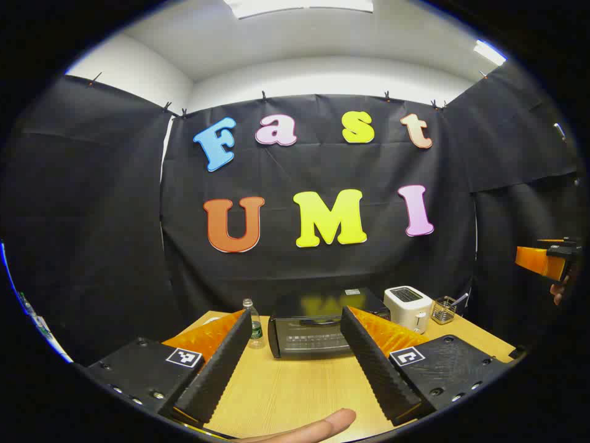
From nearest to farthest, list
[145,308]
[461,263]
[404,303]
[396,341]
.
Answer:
[396,341] → [404,303] → [145,308] → [461,263]

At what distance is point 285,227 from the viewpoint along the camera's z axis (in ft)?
3.077

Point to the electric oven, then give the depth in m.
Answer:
(316,333), 0.463 m

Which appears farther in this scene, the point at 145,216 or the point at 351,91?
the point at 351,91

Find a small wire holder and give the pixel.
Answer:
(443,309)

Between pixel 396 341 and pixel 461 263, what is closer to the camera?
pixel 396 341

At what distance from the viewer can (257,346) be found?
52.6 cm

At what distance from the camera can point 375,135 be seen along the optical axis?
3.072 feet

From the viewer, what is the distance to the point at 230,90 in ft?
3.419

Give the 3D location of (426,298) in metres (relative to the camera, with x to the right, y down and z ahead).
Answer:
(0.434, 0.284, 0.494)

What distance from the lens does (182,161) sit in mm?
937

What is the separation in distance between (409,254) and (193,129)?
1477 millimetres

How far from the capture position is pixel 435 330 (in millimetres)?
466

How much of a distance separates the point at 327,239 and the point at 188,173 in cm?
84.2

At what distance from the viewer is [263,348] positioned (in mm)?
527

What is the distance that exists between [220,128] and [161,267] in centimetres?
93.9

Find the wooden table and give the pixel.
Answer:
(288, 394)

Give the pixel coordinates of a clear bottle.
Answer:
(253, 323)

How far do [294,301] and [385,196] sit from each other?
2.321 ft

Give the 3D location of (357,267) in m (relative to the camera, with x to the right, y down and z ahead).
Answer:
(0.300, 0.250, 0.889)

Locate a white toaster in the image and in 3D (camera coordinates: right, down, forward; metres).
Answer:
(409,308), at (0.351, 0.303, 0.476)

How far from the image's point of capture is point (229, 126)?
3.203 ft
